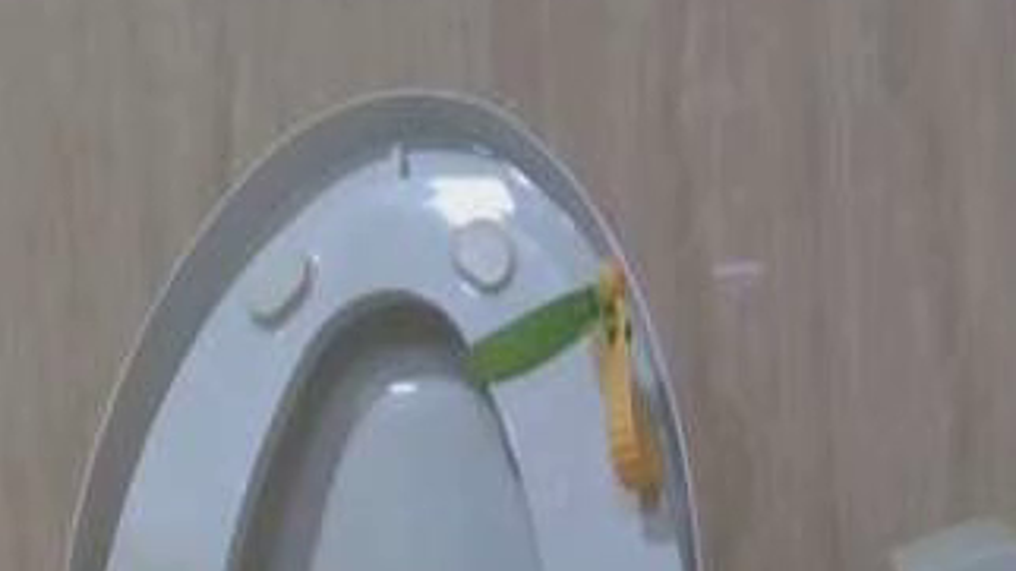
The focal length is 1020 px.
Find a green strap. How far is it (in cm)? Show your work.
Position in the image: (547, 329)
Edges: (472, 374), (598, 302)
Apparent size = √((598 − 472)² + (374 − 302)²) = 145 px
Real size ≈ 8.2 cm
Distance = focal length × real size ÷ apparent size = 1020 × 8.2 ÷ 145 = 57.7 cm
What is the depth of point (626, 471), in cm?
54.4
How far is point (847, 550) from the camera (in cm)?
89.8
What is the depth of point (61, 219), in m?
0.931
